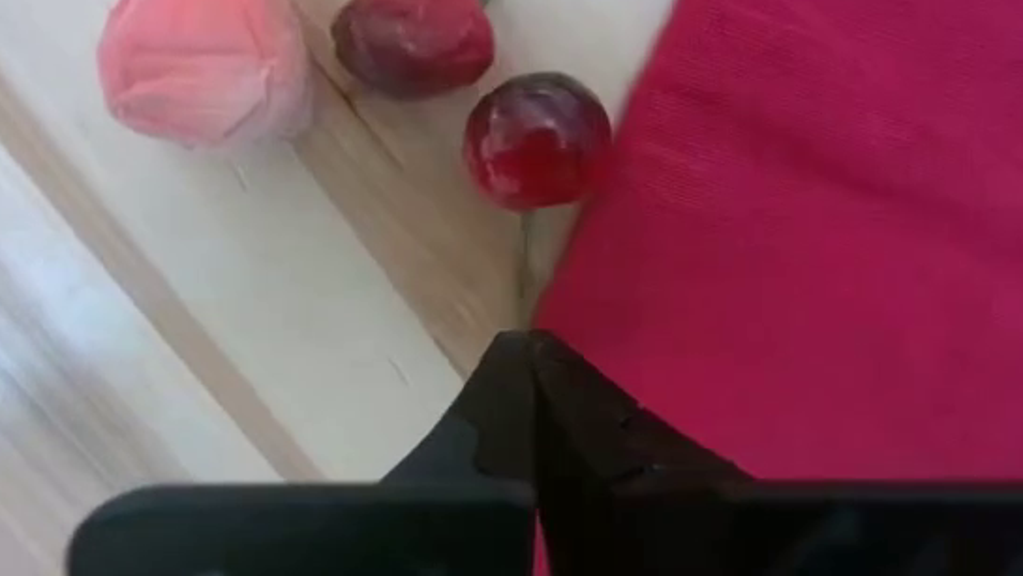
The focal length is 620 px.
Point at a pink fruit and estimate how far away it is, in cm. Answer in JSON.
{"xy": [205, 44], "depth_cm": 7.9}
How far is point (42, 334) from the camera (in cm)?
11.4
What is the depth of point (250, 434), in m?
0.118
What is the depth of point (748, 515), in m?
0.036
